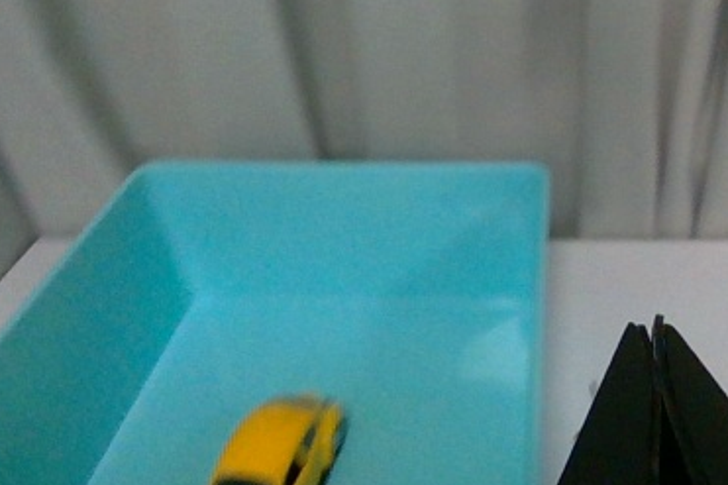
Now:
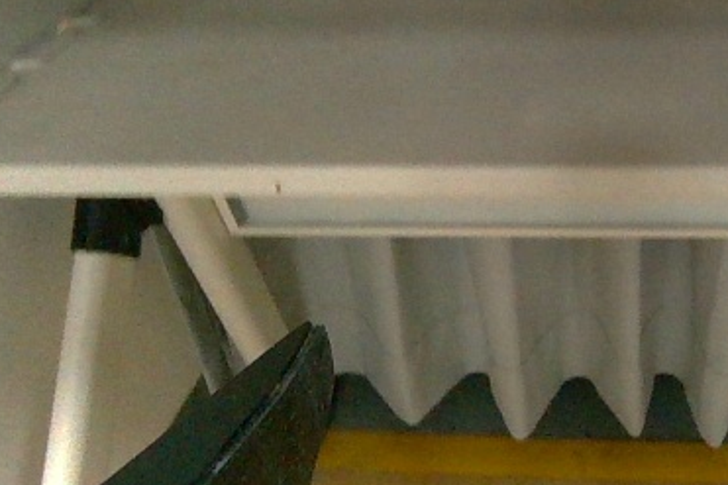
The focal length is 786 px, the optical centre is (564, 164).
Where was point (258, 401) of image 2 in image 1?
on the gripper
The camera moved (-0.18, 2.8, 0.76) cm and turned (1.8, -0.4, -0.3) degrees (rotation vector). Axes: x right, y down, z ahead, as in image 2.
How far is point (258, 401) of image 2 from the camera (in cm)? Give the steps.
In image 1: it moves with the camera, so can't triangulate
Depth ~ 8.2 cm
